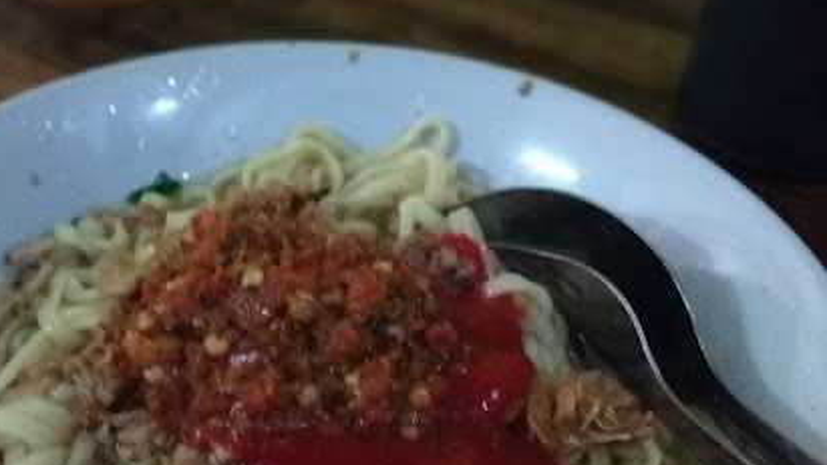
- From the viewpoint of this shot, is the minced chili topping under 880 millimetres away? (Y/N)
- Y.
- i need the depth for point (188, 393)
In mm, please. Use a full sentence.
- The range from the camera to point (188, 393) is 396 millimetres.
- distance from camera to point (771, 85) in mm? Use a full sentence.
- The camera sees point (771, 85) at a depth of 473 millimetres.
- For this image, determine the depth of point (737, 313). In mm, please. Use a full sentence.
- The estimated depth of point (737, 313) from the camera is 405 millimetres.
